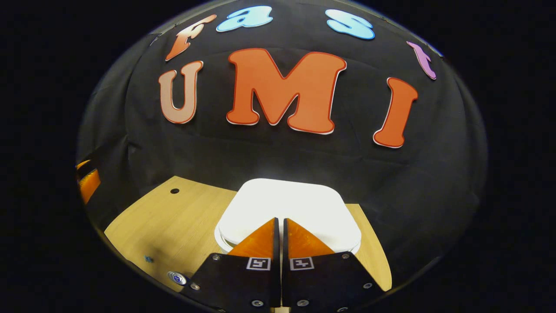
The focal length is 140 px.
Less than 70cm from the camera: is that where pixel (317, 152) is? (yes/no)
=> Yes
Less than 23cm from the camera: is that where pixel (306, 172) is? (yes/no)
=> No
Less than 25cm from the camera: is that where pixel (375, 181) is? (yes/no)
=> No
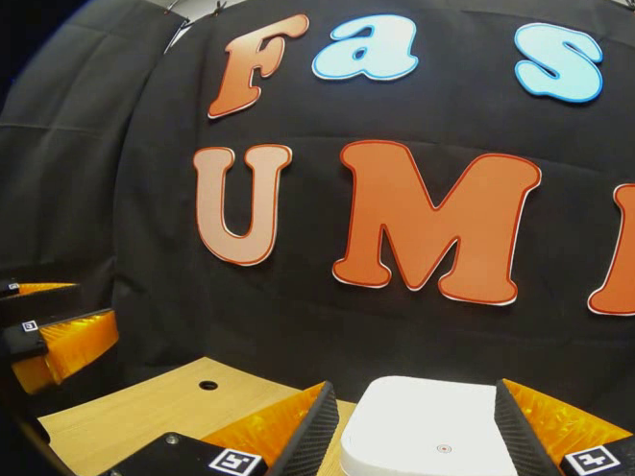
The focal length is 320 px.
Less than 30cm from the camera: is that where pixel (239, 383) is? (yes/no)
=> No
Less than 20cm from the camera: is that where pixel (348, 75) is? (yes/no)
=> No
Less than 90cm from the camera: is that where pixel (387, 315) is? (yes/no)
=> Yes
